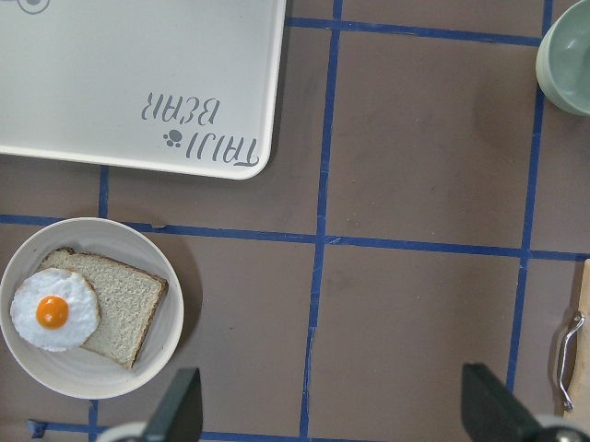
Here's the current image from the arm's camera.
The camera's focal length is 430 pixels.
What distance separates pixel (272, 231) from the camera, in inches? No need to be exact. Roughly 19 in.
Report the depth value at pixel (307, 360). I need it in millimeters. It's roughly 494 mm from the lens.
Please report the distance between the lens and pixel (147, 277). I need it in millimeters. I'd estimate 460 mm.
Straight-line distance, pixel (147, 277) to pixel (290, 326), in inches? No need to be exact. They're about 7 in apart.
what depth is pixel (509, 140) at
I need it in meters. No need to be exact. It's about 0.48 m away.
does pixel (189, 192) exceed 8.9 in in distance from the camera Yes
